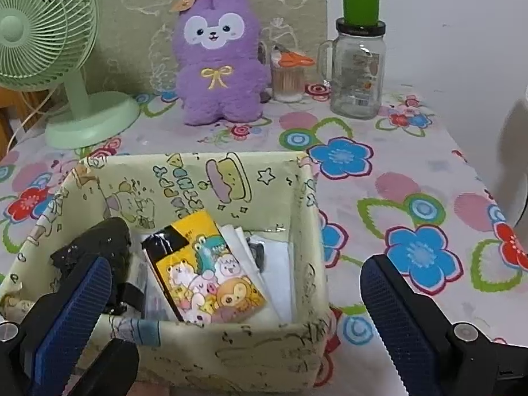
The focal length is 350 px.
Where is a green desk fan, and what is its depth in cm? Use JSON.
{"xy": [30, 22], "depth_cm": 35.7}
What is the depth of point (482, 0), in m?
0.492
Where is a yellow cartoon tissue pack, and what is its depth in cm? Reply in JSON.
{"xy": [209, 269], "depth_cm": 20.5}
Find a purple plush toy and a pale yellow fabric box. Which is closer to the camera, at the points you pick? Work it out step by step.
Purple plush toy: at (217, 59), depth ≈ 48.8 cm
Pale yellow fabric box: at (237, 354), depth ≈ 16.1 cm
Depths: 16.1 < 48.8
Closer to the camera: pale yellow fabric box
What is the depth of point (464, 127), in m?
0.645
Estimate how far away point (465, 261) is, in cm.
27.1
